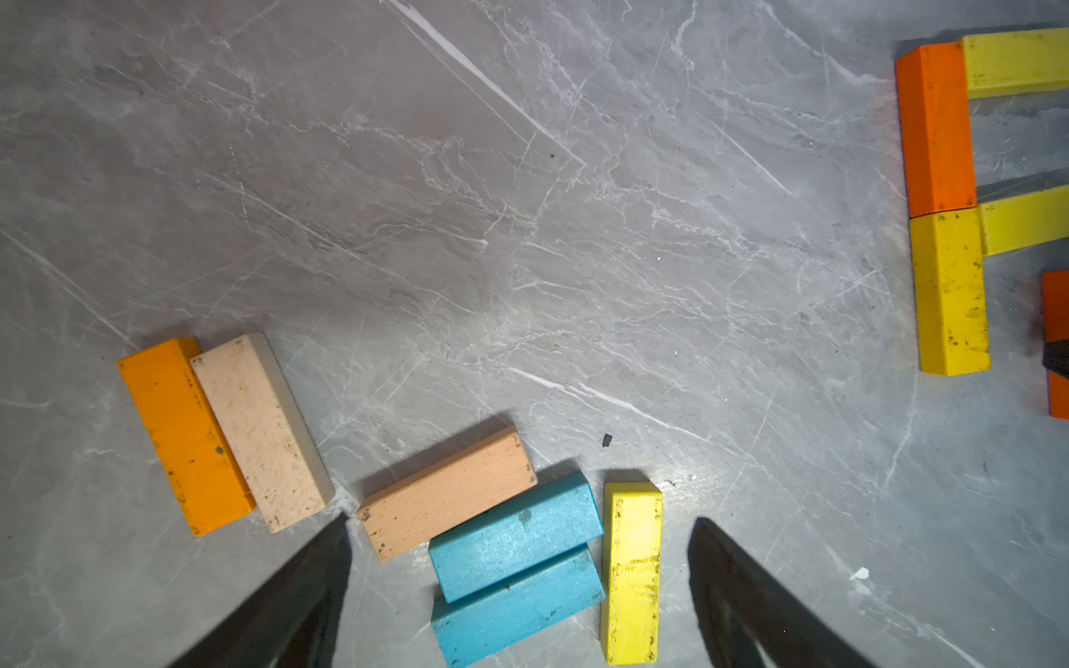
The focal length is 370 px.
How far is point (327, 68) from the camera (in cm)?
19.4
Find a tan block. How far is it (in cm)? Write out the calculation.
Position in the image: (446, 491)
Edges: (367, 534), (527, 454)
Span in the image = sqrt((527 - 367)^2 + (534 - 454)^2) = 179 px
Real span: about 8.8 cm
Distance = focal length * real span / span in the image = 370 * 8.8 / 179 = 18.2 cm
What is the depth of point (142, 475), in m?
0.190
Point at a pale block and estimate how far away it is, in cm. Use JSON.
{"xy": [261, 428], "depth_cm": 18.1}
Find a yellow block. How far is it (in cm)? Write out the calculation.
Position in the image: (631, 573)
Edges: (604, 573), (660, 575)
Span in the image = sqrt((660 - 604)^2 + (575 - 573)^2) = 56 px
Real span: about 3.2 cm
Distance = focal length * real span / span in the image = 370 * 3.2 / 56 = 21.1 cm
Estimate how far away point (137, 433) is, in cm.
18.9
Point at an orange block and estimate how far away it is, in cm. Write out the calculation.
Position in the image: (182, 433)
Edges: (154, 346), (232, 522)
Span in the image = sqrt((232 - 154)^2 + (522 - 346)^2) = 193 px
Real span: about 8.7 cm
Distance = focal length * real span / span in the image = 370 * 8.7 / 193 = 16.7 cm
